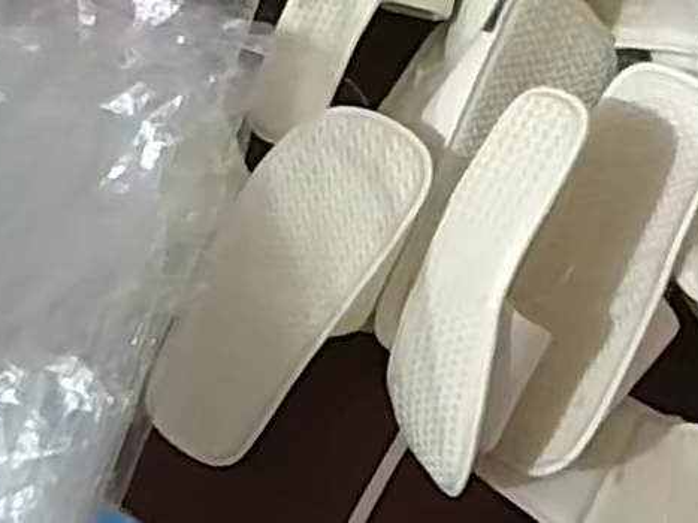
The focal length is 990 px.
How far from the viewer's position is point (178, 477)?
59.2 centimetres

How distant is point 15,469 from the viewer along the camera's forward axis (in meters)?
0.436

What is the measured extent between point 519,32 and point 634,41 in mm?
78

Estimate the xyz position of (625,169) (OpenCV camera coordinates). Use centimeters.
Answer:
(15.5, -5.2, 55.0)

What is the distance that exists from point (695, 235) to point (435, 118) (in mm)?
162

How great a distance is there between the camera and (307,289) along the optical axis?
1.851ft

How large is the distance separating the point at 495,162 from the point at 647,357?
0.148 m

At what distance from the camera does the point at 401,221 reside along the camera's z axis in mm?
548

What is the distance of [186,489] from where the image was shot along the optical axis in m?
0.592

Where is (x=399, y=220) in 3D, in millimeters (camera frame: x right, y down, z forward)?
(28, -23, 548)

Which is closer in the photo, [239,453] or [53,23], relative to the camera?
[53,23]

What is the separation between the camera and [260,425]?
1.929 feet

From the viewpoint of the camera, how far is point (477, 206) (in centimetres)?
53.0

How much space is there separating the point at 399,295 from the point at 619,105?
16.7 cm

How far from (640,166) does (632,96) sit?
4.1 centimetres

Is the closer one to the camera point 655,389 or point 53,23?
point 53,23

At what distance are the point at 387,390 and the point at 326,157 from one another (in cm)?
14.8

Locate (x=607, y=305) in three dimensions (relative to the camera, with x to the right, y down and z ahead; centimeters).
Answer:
(14.5, 2.5, 55.1)

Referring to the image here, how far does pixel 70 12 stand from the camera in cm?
53.7

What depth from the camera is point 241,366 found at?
57.6 cm
